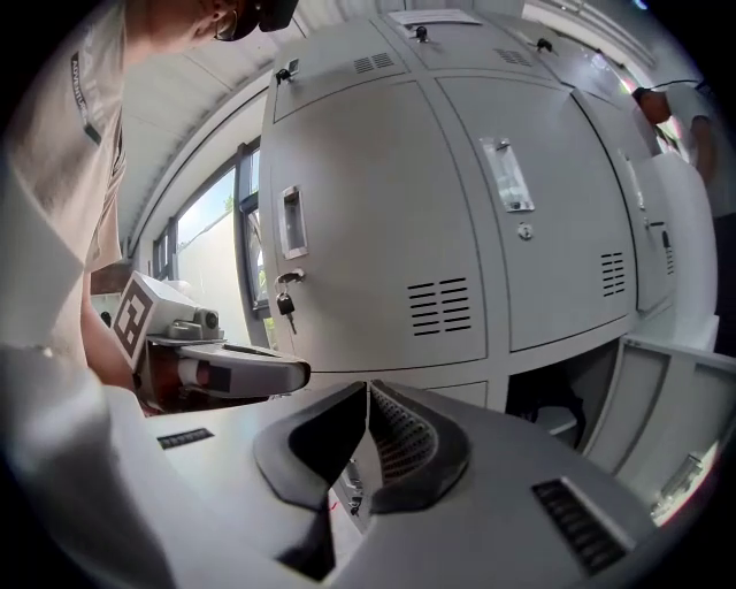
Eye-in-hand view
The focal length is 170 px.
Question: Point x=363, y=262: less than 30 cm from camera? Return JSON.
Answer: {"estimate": true}

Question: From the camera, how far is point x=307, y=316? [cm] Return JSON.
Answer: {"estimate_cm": 23.0}

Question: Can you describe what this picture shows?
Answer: A wide-angle view over a dark-tipped gripper shows a bank of metal lockers with keys in some locks, a person in a light shirt on the left and another person on the right.

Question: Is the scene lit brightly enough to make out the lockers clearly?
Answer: Yes, it's well lit

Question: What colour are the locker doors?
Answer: Light grey

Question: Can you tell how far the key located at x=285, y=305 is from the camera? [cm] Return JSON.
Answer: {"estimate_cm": 20.5}

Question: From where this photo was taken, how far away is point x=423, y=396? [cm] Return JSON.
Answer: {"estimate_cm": 8.8}

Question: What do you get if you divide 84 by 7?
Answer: 84 divided by 7 is 12.

